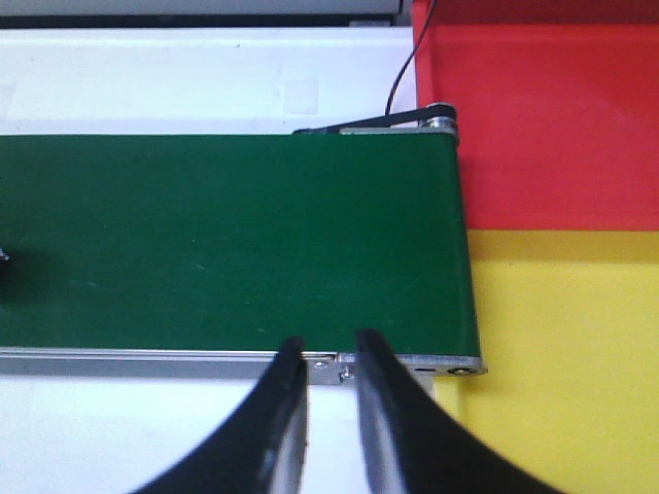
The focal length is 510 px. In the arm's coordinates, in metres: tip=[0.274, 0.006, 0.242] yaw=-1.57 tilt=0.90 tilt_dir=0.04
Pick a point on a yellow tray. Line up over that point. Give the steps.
Yellow tray: at (566, 401)
Going straight down, the gripper lands at: (360, 479)
Gap right in the image ≈ 0.132 m
Gap up in the image ≈ 0.041 m
Image right, in the arm's axes = (cos(yaw), sin(yaw)) = (cos(-1.57), sin(-1.57)) = (0.001, -1.000)
Image up, in the arm's axes = (-sin(yaw), cos(yaw)) = (1.000, 0.001)
Move = gap right × image right + gap up × image up = 0.132 × (0.001, -1.000) + 0.041 × (1.000, 0.001) = (0.041, -0.132) m
New position = tip + move = (0.274, 0.006) + (0.041, -0.132) = (0.315, -0.126) m
Length of the move = √(0.041² + (-0.132)²) = 0.138 m
Lined up before the move (within 0.02 m)? 0.138 ≥ 0.02, so no
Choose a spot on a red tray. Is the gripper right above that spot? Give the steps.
Red tray: at (554, 97)
Going straight down, the gripper lands at: (360, 479)
Gap right in the image ≈ 0.179 m
Gap up in the image ≈ 0.288 m
Image right, in the arm's axes = (cos(yaw), sin(yaw)) = (cos(-1.57), sin(-1.57)) = (0.001, -1.000)
Image up, in the arm's axes = (-sin(yaw), cos(yaw)) = (1.000, 0.001)
Move = gap right × image right + gap up × image up = 0.179 × (0.001, -1.000) + 0.288 × (1.000, 0.001) = (0.288, -0.179) m
New position = tip + move = (0.274, 0.006) + (0.288, -0.179) = (0.562, -0.173) m
Length of the move = √(0.288² + (-0.179)²) = 0.339 m
Lined up (within 0.02 m)? 0.339 ≥ 0.02, so no
